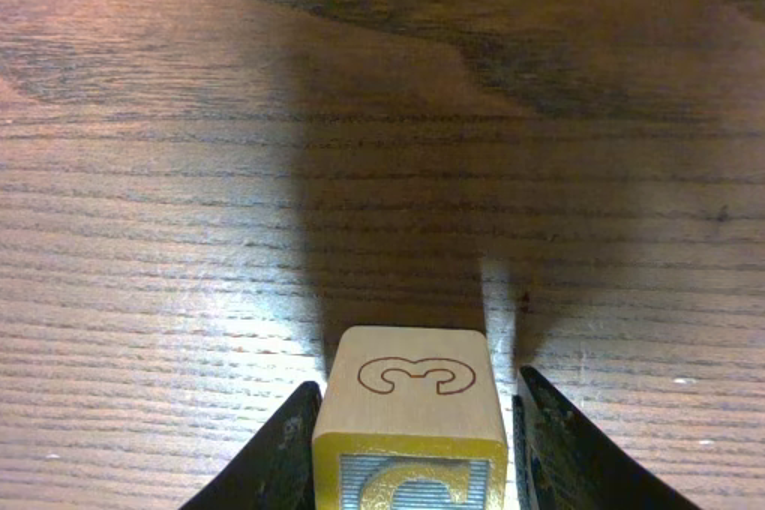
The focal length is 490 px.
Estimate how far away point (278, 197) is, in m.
0.091
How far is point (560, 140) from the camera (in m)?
0.085
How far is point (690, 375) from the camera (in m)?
0.100
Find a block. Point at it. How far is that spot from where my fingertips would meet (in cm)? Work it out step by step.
Where the fingertips would meet: at (405, 416), depth ≈ 9.5 cm
Block: at (408, 443), depth ≈ 7.3 cm
Forward = object depth − fingertip depth = 7.3 − 9.5 = -2.2 cm
Right of the fingertips ≈ 0.1 cm
Down from the fingertips ≈ -0.4 cm
Total distance = √(forward² + right² + down²) = √((-2.2)² + 0.1² + (-0.4)²) = 2.2 cm
